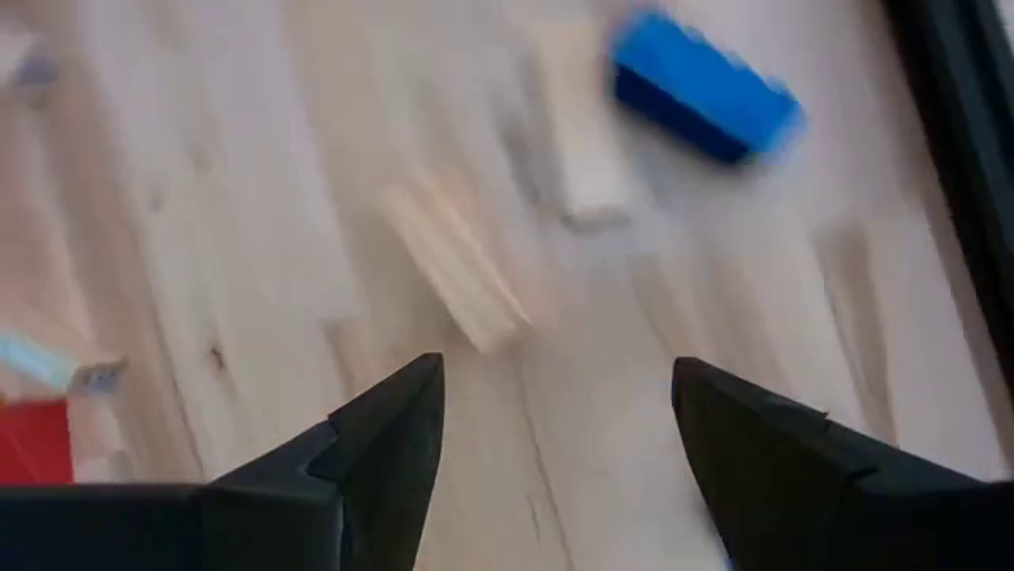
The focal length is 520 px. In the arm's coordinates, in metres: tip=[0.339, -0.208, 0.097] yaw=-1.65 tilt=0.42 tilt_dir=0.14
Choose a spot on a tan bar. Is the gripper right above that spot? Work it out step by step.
Tan bar: at (455, 265)
Where the gripper would land: (564, 348)
Offset right in the picture ≈ -0.045 m
Offset up in the picture ≈ 0.034 m
Picture right, in the arm's axes = (cos(yaw), sin(yaw)) = (cos(-1.65), sin(-1.65)) = (-0.079, -0.997)
Picture up, in the arm's axes = (-sin(yaw), cos(yaw)) = (0.997, -0.079)
Move = offset right · picture right + offset up · picture up = -0.045 · (-0.079, -0.997) + 0.034 · (0.997, -0.079) = (0.037, 0.042) m
Target = tip + move = (0.339, -0.208) + (0.037, 0.042) = (0.376, -0.166) m
Distance to move = √(0.037² + 0.042²) = 0.056 m
Lined up (within 0.02 m)? 0.056 ≥ 0.02, so no
